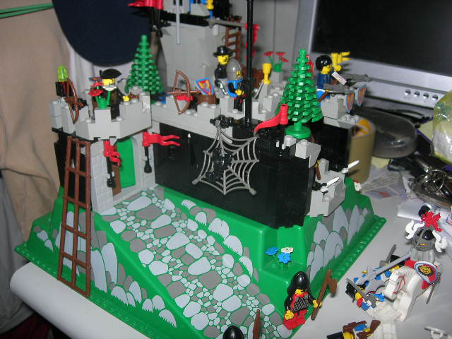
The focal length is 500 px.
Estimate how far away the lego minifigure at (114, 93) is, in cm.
41.9
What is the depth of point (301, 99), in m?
0.344
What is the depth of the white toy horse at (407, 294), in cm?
37.7
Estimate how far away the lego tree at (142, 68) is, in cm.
43.8
